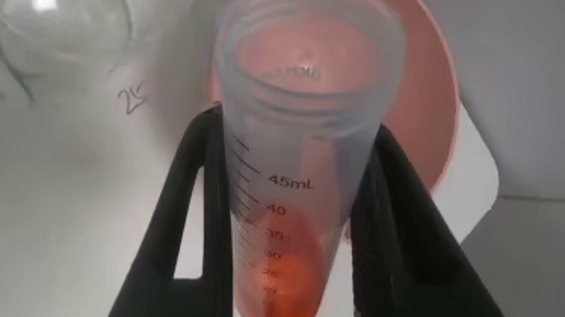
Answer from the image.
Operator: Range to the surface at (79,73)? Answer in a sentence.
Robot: It's 260 millimetres away.
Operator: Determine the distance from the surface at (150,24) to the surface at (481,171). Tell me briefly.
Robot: Looks like 281 millimetres.
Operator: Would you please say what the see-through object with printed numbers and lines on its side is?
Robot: It is a graduated plastic tube for holding and measuring liquid.
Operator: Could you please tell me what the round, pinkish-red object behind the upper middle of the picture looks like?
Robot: A plate or shallow dish
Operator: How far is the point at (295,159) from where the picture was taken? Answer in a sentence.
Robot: I'd estimate 100 millimetres.
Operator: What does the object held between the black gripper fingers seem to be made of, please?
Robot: Clear plastic
